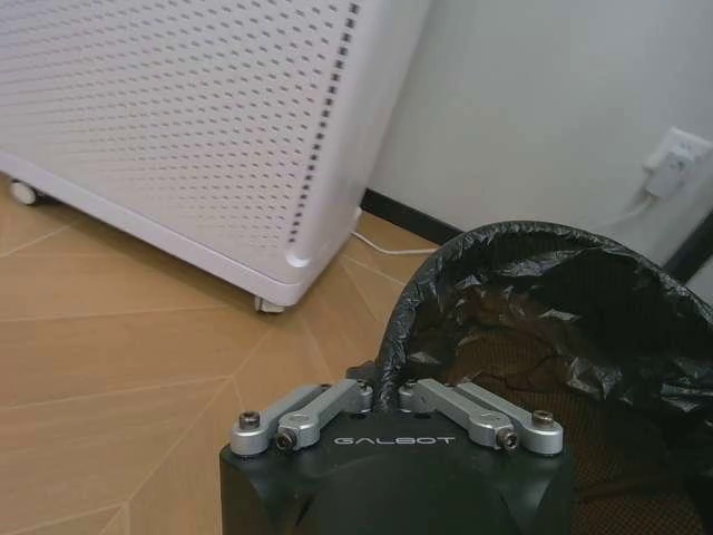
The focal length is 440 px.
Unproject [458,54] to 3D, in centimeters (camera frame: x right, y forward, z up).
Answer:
(20.4, 89.8, 45.2)

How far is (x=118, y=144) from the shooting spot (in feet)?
2.005

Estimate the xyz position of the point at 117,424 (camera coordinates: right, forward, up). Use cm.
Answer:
(-28.1, 50.5, -17.5)

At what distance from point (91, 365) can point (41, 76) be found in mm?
405

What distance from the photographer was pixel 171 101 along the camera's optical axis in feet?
1.816

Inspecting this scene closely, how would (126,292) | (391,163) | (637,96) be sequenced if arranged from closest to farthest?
(126,292) → (637,96) → (391,163)

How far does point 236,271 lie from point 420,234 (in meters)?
0.571

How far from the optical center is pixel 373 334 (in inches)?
30.20

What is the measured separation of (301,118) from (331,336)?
36.2cm

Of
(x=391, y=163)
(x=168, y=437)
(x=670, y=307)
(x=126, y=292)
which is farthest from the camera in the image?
(x=391, y=163)

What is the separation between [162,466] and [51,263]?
0.387 meters

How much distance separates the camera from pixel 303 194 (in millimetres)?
564

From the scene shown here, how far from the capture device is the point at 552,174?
37.29 inches

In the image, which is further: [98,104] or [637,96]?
[637,96]

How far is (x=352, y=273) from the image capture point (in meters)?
0.895

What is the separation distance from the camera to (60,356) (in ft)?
1.809

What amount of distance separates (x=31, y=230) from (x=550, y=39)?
3.237ft

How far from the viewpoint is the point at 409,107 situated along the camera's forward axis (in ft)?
3.224

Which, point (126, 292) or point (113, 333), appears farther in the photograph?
point (126, 292)

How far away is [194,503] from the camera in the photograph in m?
0.465

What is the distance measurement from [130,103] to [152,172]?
0.092m

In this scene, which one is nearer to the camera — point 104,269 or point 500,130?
point 104,269

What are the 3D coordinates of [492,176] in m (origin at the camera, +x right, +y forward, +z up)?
(0.302, 0.991, 0.219)
